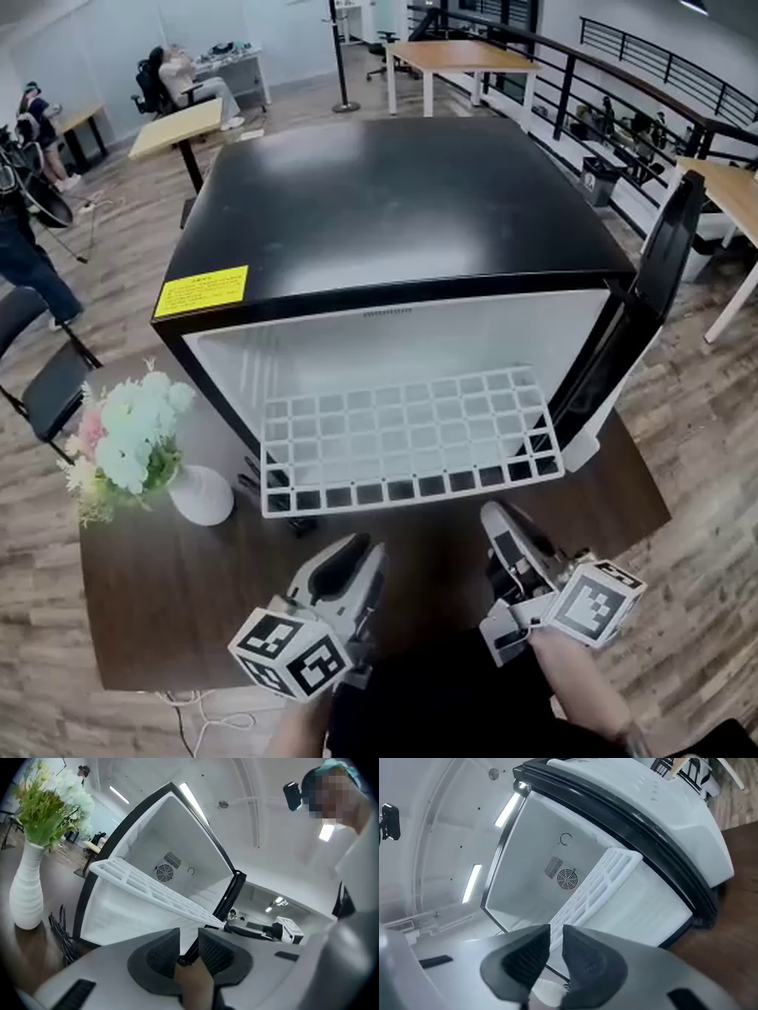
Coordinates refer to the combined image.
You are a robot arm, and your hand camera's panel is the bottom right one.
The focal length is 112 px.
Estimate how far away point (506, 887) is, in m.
0.365
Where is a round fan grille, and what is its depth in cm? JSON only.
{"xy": [568, 879], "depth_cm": 43.2}
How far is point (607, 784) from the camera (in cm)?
12.6
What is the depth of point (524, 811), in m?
0.222
